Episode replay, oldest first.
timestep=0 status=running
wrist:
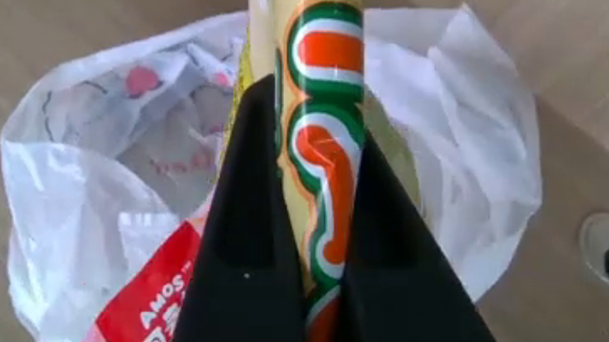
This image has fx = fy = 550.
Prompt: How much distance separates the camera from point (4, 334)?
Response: 319 mm

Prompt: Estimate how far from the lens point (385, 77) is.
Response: 305 mm

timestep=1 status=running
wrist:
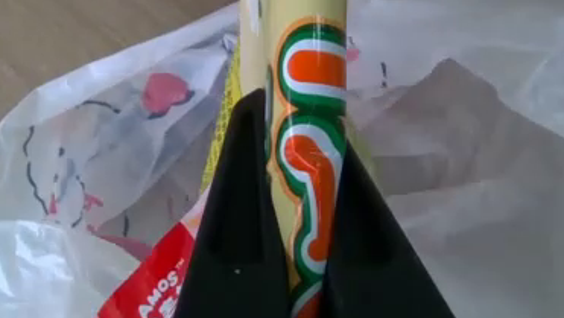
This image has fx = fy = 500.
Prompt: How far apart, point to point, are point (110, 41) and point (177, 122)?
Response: 86 mm

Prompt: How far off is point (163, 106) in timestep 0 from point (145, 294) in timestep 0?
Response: 268 mm

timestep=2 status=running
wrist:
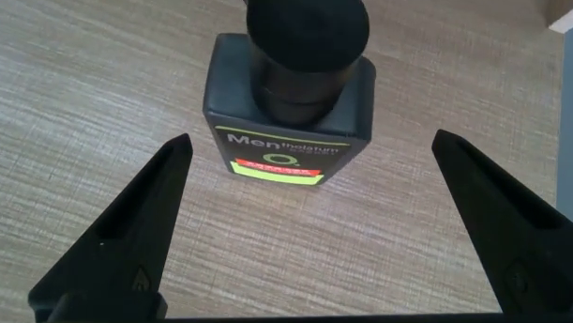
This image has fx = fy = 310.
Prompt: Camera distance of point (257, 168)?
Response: 164 mm

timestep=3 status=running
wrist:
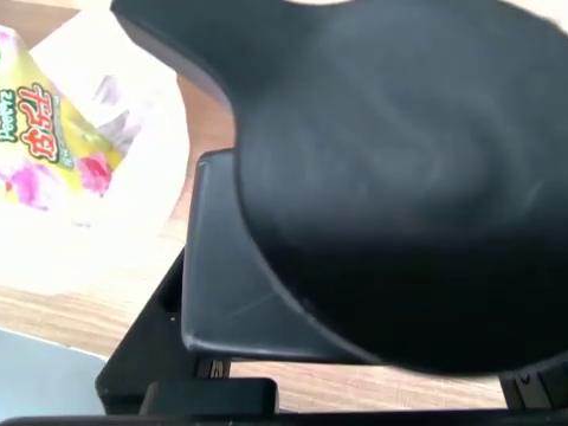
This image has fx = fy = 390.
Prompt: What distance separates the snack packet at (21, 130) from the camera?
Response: 365 mm

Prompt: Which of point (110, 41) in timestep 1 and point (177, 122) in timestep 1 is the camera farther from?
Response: Point (110, 41) in timestep 1

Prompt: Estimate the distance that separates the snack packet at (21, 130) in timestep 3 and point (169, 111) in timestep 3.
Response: 130 mm

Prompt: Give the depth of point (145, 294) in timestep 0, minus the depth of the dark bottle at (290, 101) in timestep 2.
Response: 22 mm

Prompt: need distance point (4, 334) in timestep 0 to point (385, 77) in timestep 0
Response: 269 mm

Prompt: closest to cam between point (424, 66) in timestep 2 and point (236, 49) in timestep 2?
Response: Point (236, 49) in timestep 2

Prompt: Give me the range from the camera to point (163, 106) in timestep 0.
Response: 365 mm

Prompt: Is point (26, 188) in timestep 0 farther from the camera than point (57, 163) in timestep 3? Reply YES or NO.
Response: NO

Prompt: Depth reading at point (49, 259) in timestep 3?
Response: 393 mm

